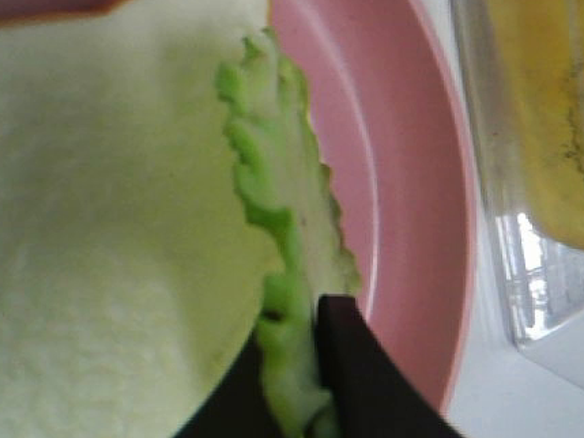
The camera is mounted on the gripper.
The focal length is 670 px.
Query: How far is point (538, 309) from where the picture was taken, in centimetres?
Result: Its depth is about 25 cm.
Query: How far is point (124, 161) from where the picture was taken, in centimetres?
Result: Its depth is about 13 cm.
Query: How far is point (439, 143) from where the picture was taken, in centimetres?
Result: Its depth is about 18 cm.
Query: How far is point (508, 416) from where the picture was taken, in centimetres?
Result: Its depth is about 25 cm.
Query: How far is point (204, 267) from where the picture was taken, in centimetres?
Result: Its depth is about 15 cm.
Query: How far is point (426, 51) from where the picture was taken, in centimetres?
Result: Its depth is about 17 cm.
